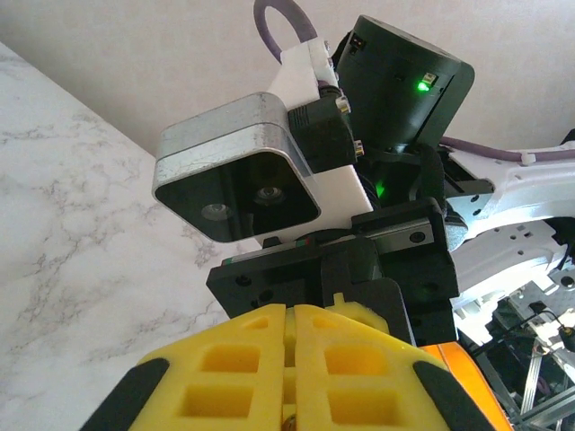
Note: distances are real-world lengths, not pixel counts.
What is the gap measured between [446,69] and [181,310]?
34.5 cm

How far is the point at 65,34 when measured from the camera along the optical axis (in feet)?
1.824

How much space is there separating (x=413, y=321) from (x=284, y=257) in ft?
0.216

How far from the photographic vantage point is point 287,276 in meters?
0.139

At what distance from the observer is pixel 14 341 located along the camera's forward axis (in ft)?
0.841

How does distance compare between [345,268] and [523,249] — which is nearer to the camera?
[345,268]

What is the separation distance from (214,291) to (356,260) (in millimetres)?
62

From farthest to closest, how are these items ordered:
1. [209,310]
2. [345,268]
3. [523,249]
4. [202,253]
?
[202,253] > [209,310] > [523,249] > [345,268]

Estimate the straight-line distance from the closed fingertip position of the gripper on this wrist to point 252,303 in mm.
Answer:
59

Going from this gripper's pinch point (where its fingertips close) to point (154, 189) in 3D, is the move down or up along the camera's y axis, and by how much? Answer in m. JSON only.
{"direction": "up", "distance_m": 0.037}

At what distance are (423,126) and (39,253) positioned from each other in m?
0.338

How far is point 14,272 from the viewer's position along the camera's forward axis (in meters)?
0.292

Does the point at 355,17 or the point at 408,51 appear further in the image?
the point at 355,17

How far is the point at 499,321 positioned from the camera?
10.873ft

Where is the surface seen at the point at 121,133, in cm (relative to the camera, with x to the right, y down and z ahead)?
(-27.0, -13.2, 57.4)

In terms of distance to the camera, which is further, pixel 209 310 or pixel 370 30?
pixel 209 310

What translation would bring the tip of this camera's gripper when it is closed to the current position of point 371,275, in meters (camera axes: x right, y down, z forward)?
(0.028, -0.009, 0.026)

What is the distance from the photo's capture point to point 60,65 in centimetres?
57.1

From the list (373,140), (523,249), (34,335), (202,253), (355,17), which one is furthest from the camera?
(355,17)

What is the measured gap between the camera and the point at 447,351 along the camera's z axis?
0.797 meters

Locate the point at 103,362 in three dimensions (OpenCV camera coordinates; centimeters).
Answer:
(-15.2, 12.3, 29.0)

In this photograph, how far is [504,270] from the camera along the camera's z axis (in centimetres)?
36.2

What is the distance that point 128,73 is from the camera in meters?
0.580

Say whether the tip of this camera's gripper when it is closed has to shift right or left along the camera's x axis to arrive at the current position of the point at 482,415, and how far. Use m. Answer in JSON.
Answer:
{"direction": "right", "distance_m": 0.027}

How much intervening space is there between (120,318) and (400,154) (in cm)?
29.0

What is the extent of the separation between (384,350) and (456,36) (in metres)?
0.640

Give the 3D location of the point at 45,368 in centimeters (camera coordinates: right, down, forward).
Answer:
(-17.8, 11.4, 25.7)
